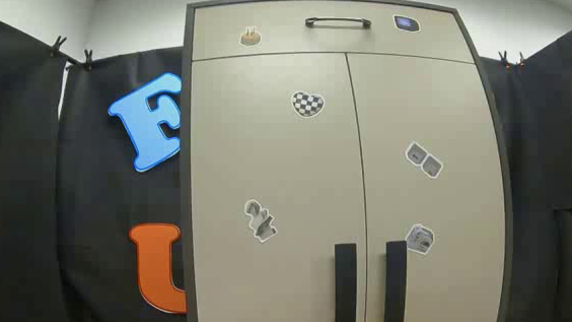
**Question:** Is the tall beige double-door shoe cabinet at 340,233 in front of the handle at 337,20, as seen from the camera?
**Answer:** yes

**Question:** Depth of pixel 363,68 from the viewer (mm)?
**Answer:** 499

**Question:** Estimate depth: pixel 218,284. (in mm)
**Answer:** 406

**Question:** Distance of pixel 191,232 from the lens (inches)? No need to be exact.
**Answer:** 17

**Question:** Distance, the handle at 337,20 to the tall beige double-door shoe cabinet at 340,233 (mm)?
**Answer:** 403

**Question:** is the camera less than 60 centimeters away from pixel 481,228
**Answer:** yes

